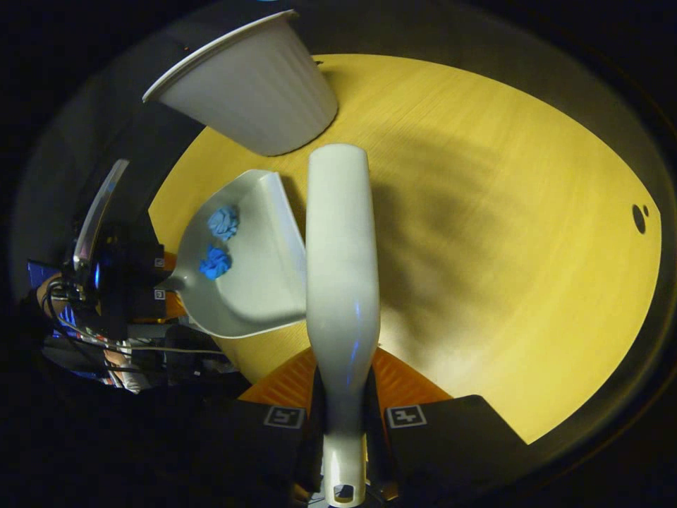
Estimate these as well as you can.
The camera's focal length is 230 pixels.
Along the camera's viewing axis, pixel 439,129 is 0.19 m out.
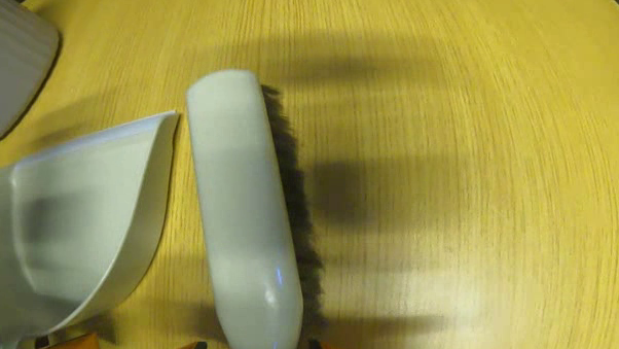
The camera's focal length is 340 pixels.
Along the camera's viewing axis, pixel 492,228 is 0.14 m out.
